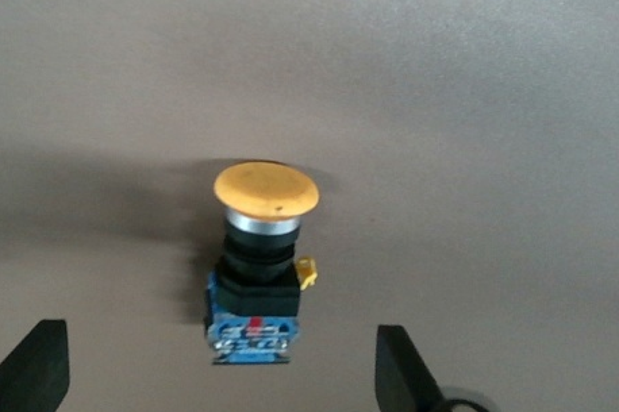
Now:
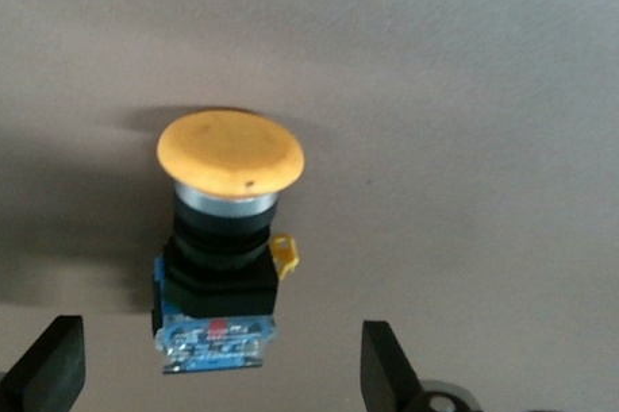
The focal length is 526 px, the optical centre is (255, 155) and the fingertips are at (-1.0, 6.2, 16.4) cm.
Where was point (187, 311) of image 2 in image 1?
[232, 310]
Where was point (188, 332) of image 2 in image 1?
[233, 328]
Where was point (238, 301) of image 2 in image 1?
[271, 303]
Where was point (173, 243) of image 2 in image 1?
[223, 259]
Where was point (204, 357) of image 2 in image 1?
[244, 351]
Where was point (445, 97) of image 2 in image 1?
[429, 154]
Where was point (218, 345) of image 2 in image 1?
[255, 341]
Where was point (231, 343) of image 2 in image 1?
[265, 340]
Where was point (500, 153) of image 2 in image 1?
[478, 198]
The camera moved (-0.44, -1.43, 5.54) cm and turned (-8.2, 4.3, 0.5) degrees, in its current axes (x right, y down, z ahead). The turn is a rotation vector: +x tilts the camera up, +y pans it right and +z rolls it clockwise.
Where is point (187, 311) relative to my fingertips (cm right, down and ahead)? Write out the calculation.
Same point in image 1: (232, 310)
Lens distortion: small
Without the rotation = (232, 310) rotated by (8.2, -4.3, -0.5) degrees = (195, 232)
Shift in y = 232 - 311 = -79 px
Pixels from centre = 232 - 155 = 77 px
Depth = (focal length * move down - pixels from centre * move ahead) / shift = (526 * (-1.43) - 77 * 5.54) / (-79) = (-752.18 - 426.58) / (-79) = -1178.76 / (-79) = 14.9 cm
Right of the camera = (x - centre x) * depth / focal length = (187 - 255) * 14.9 / 526 = -1.9 cm
Down from the camera = (y - centre y) * depth / focal length = (311 - 155) * 14.9 / 526 = 4.4 cm
Offset = (right, down, depth) - fingertips = (-1.9, 4.4, 14.9) - (-1.0, 6.2, 16.4) = (-0.9, -1.8, -1.5) cm
Between the fingers? no
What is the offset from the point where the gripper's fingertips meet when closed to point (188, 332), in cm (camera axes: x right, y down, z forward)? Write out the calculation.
Same point in image 1: (233, 328)
Lens distortion: small
Without the rotation = (233, 328) rotated by (8.2, -4.3, -0.5) degrees = (196, 249)
Shift in y = 249 - 332 = -83 px
Pixels from centre = 249 - 155 = 94 px
Depth = (focal length * move down - pixels from centre * move ahead) / shift = (526 * (-1.43) - 94 * 5.54) / (-83) = (-752.18 - 520.76) / (-83) = -1272.94 / (-83) = 15.3 cm
Right of the camera = (x - centre x) * depth / focal length = (188 - 255) * 15.3 / 526 = -1.9 cm
Down from the camera = (y - centre y) * depth / focal length = (332 - 155) * 15.3 / 526 = 5.1 cm
Offset = (right, down, depth) - fingertips = (-1.9, 5.1, 15.3) - (-1.0, 6.2, 16.4) = (-0.9, -1.1, -1.1) cm
Between the fingers? maybe
